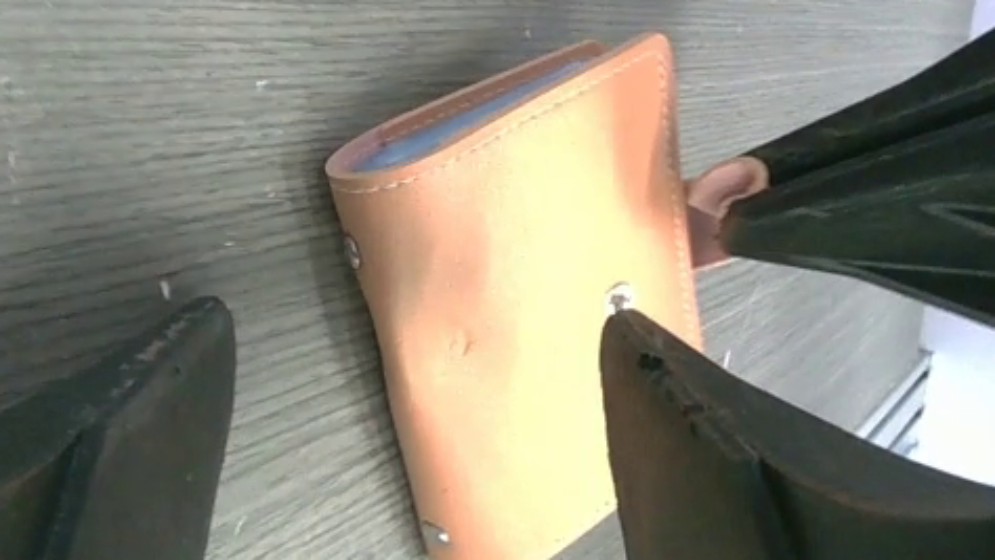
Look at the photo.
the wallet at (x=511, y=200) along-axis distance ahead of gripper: 2.9 centimetres
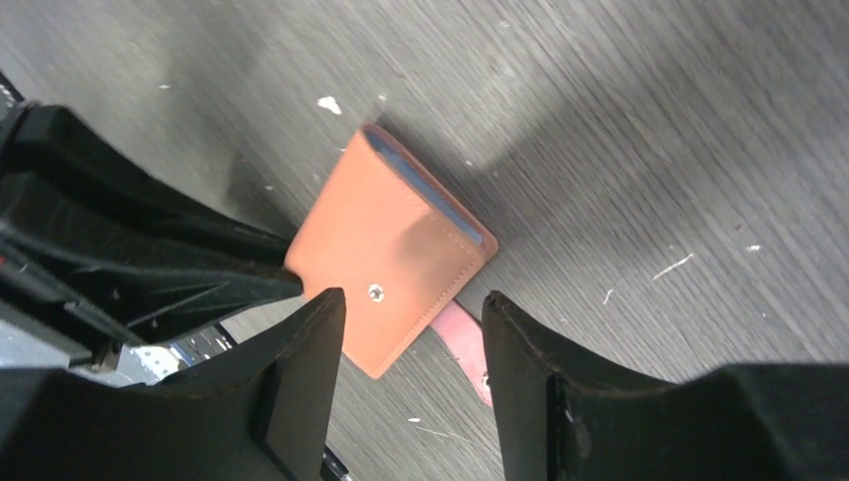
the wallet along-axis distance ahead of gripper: 3.1 centimetres
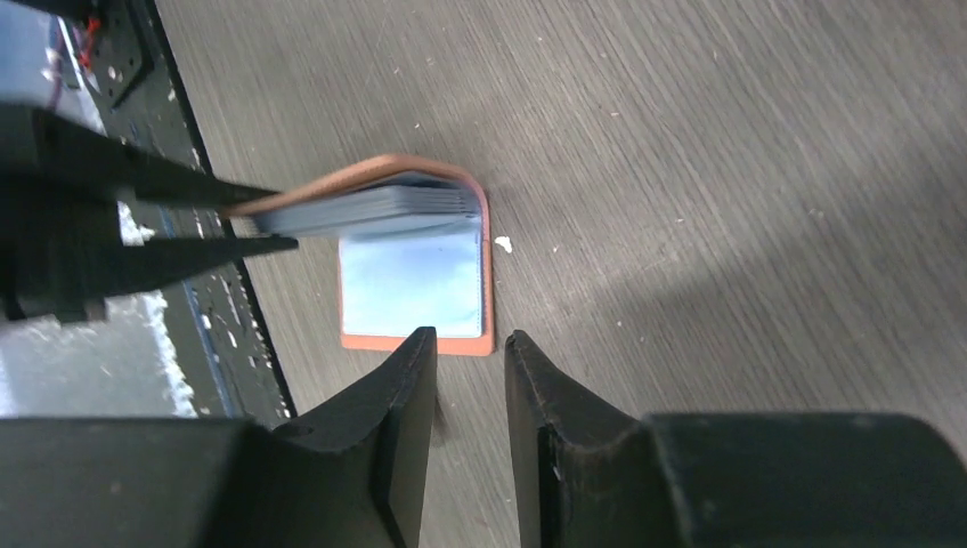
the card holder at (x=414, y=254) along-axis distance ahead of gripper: 10.2 centimetres
